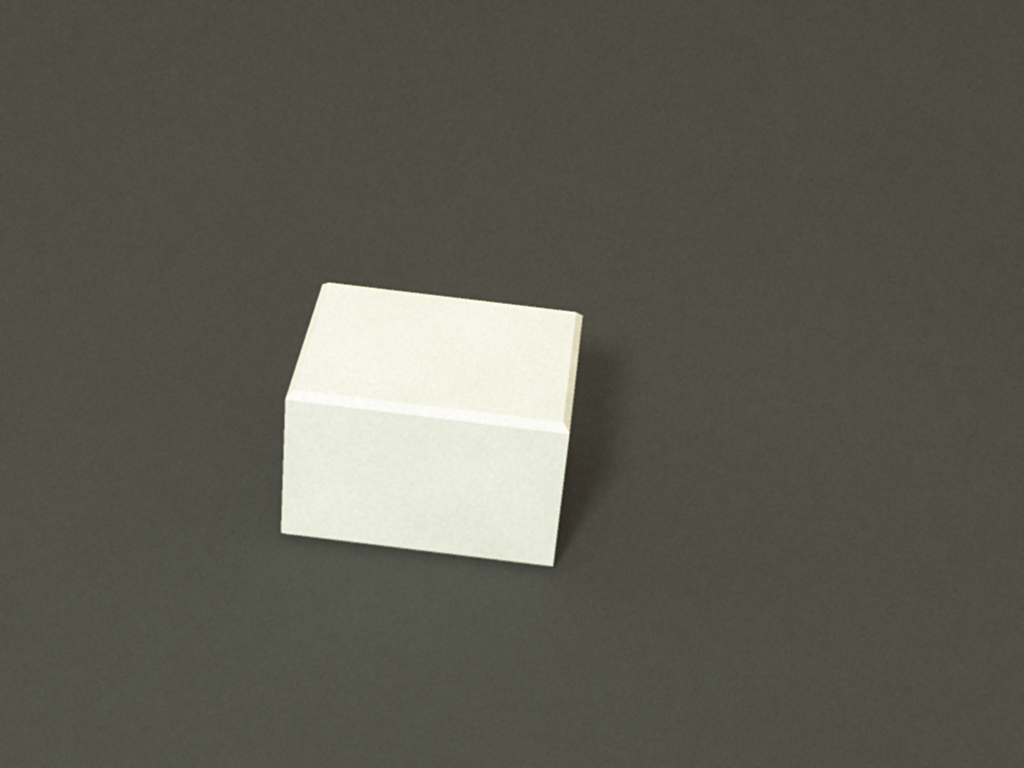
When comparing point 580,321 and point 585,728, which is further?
point 580,321

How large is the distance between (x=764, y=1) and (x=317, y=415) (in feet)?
0.888

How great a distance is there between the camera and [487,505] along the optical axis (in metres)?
0.343

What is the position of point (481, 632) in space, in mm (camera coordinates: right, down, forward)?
(-5, 40, 335)

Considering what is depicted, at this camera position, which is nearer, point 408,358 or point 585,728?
point 585,728

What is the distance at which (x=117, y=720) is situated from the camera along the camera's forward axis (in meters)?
0.311

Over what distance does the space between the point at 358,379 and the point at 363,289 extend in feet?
0.093

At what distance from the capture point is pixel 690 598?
347 mm

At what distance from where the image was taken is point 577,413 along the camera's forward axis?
15.35 inches

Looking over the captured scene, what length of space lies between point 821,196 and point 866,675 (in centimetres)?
16.4

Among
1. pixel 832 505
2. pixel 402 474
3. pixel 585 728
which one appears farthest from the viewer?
pixel 832 505

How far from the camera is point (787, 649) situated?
0.338 metres

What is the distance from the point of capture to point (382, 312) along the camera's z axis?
358 mm

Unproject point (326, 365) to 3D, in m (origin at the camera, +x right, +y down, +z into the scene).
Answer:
(-0.030, -0.003, 0.342)

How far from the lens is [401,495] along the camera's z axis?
1.128 feet

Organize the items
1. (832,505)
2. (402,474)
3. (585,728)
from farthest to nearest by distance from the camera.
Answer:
(832,505) → (402,474) → (585,728)

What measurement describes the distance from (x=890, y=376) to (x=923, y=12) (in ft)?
0.621

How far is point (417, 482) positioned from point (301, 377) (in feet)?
0.084

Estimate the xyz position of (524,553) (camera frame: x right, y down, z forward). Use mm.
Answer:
(2, 28, 348)

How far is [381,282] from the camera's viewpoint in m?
0.423

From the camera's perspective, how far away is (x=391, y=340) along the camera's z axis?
35.1 cm
